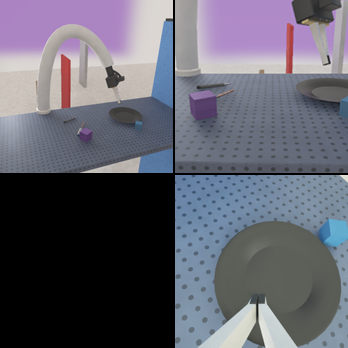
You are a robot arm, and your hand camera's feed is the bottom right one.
the spot at pixel (321, 332) or the block at (334, 232) in front: the spot at pixel (321, 332)
depth to the plate at (283, 277): 9 in
point-to-point distance the plate at (283, 277)–the block at (334, 232): 5 in
camera depth of the spot at pixel (264, 201): 11 in
distance the spot at pixel (264, 201) to the spot at pixel (321, 332): 10 in
distance from camera to the spot at pixel (208, 282): 8 in
straight-line distance the spot at pixel (179, 179) to the spot at pixel (208, 282): 9 in
depth of the spot at pixel (309, 291): 8 in
